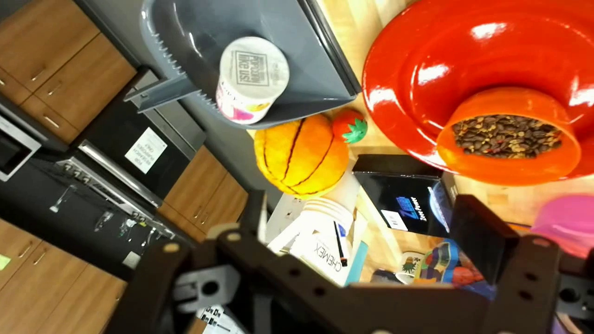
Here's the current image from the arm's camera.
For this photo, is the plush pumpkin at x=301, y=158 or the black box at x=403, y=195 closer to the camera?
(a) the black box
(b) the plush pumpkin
b
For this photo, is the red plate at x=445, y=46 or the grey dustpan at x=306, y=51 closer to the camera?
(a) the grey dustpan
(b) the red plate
b
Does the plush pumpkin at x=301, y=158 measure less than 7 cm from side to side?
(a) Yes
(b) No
b
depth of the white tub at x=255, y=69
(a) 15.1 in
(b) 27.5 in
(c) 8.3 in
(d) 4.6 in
a
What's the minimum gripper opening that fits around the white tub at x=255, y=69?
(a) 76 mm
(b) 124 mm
a
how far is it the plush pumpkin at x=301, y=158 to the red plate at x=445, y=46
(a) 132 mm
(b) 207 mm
b
